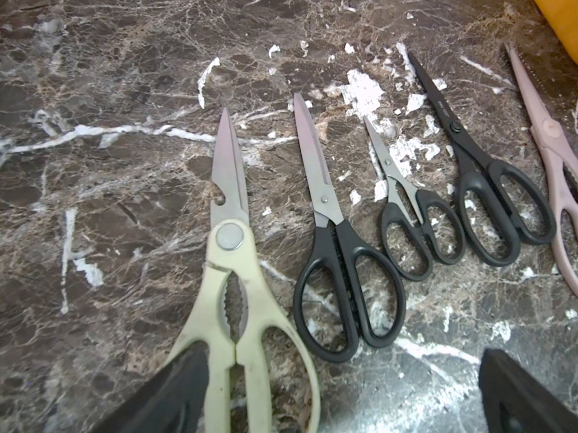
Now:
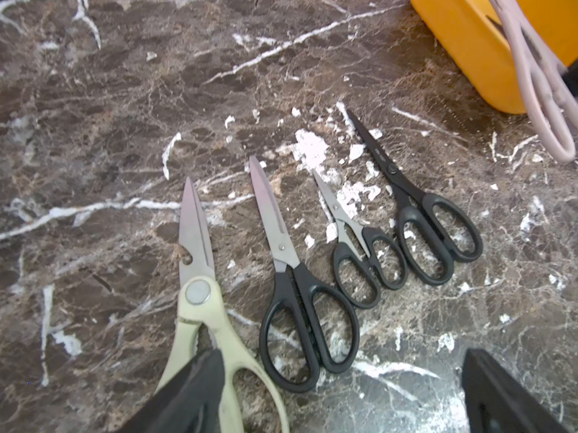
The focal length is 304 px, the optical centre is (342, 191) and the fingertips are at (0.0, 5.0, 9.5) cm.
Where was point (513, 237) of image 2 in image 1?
out of view
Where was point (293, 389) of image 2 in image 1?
[326, 357]
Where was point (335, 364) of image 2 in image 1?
[376, 337]
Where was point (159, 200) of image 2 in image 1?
[192, 130]
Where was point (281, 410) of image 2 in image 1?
[312, 376]
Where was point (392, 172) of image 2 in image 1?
[456, 130]
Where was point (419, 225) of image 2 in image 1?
[482, 195]
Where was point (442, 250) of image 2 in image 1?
[507, 227]
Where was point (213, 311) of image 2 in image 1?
[245, 260]
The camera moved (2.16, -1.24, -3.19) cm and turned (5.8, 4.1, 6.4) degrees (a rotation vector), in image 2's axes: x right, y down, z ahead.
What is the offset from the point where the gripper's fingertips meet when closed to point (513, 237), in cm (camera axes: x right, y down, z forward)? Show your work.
Match in image 1: out of view, so can't triangulate
Depth ≈ 27.7 cm
Right of the camera ≈ 15.6 cm
Down from the camera ≈ 3.9 cm
Offset = (right, down, depth) - fingertips = (15.6, 3.9, 27.7) - (0.0, 5.0, 9.5) = (15.6, -1.1, 18.2) cm
Between the fingers? no
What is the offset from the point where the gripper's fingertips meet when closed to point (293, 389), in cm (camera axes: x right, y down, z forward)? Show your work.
Match in image 1: (326, 357)
Lens distortion: small
Without the rotation = (326, 357) rotated by (-5.8, -4.1, -6.4) degrees = (324, 402)
Disparity in x = 324 - 293 = 31 px
Pixels from centre = 324 - 342 = -18 px
Depth = (focal length * move right - pixels from centre * move ahead) / disparity = (304 * 2.16 - (-18) * (-3.19)) / 31 = (656.64 - 57.42) / 31 = 599.22 / 31 = 19.3 cm
Right of the camera ≈ -3.1 cm
Down from the camera ≈ 11.7 cm
Offset = (right, down, depth) - fingertips = (-3.1, 11.7, 19.3) - (0.0, 5.0, 9.5) = (-3.1, 6.7, 9.8) cm
Between the fingers? no
